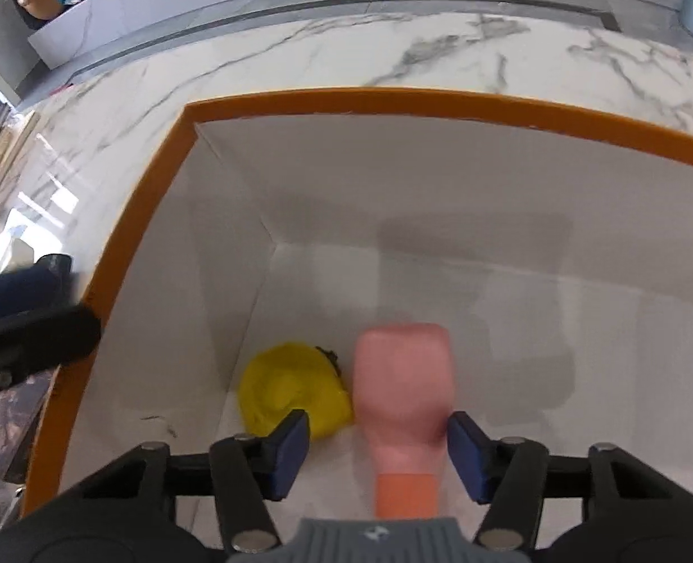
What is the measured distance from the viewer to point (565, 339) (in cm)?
18.9

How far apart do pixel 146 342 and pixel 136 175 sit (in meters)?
0.24

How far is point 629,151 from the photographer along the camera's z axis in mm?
116

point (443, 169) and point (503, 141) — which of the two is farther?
point (443, 169)

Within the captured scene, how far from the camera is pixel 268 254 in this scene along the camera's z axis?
0.24 meters

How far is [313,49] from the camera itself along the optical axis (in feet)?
1.18

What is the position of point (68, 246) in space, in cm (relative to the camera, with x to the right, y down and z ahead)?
(-25.4, -3.7, 32.3)

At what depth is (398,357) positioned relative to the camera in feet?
0.49

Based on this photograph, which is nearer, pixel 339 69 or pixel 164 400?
pixel 164 400

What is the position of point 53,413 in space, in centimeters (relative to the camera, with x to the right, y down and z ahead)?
(-10.2, 4.2, 11.4)

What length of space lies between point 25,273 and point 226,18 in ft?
5.37

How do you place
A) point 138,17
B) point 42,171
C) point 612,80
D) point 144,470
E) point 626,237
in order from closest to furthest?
point 144,470, point 626,237, point 612,80, point 42,171, point 138,17

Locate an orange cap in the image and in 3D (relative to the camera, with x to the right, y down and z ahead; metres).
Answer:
(406, 495), at (0.020, 0.073, 0.130)

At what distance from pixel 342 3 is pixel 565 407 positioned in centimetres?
143.6

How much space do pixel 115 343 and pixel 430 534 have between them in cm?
13.7

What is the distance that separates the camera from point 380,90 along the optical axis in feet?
0.43

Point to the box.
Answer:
(498,110)

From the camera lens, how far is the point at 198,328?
0.637 feet

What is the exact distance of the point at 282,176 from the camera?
184 mm

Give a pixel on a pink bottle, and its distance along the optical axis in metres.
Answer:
[406, 386], 0.142 metres
